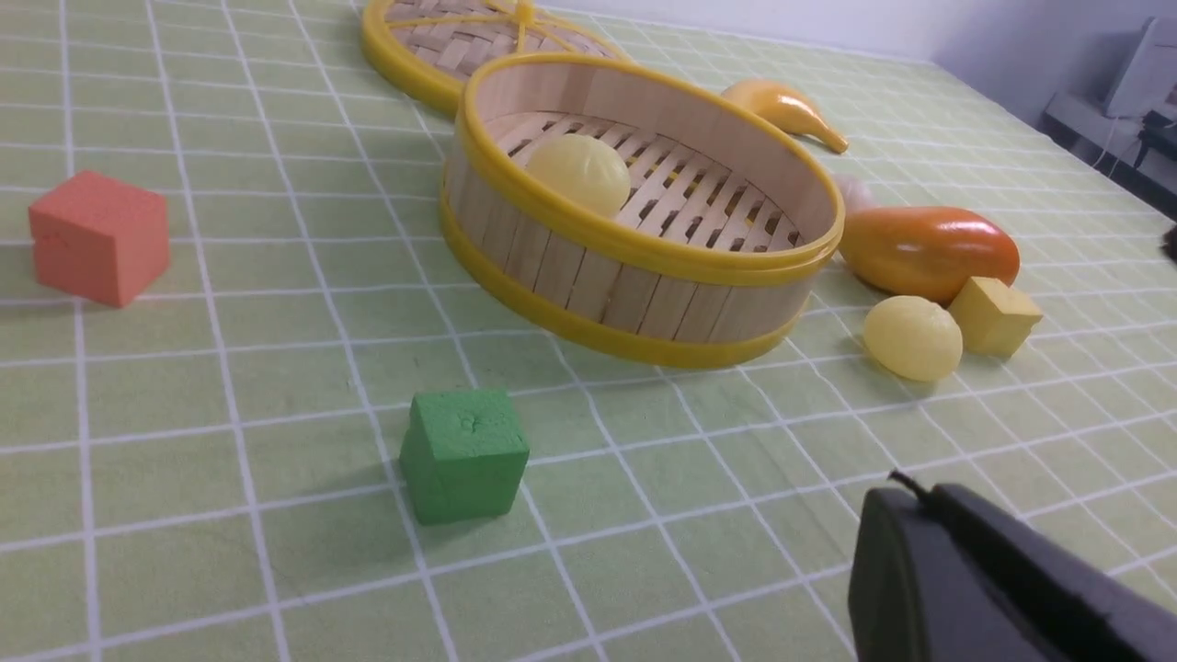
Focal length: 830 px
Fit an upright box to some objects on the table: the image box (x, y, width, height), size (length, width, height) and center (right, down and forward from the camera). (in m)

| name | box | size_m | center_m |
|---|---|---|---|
| green block | [399, 390, 131, 136] | [0.036, 0.033, 0.032] | [-0.046, 0.046, 0.295] |

